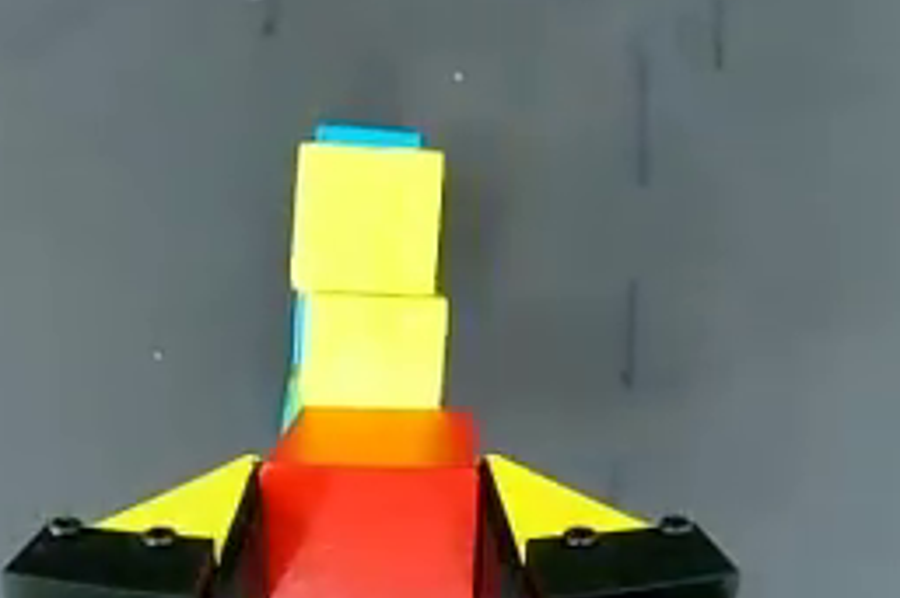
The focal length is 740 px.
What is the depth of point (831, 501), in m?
0.256
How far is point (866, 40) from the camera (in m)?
0.261
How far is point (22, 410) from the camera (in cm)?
23.0
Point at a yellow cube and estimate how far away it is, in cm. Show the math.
Position in the image: (369, 204)
Edge pixels: (296, 217), (440, 224)
Size in pixels = √((440 − 296)² + (224 − 217)²) = 144 px
Physical size ≈ 3.0 cm
Depth = focal length × physical size ÷ size in pixels = 740 × 3.0 ÷ 144 = 15.4 cm
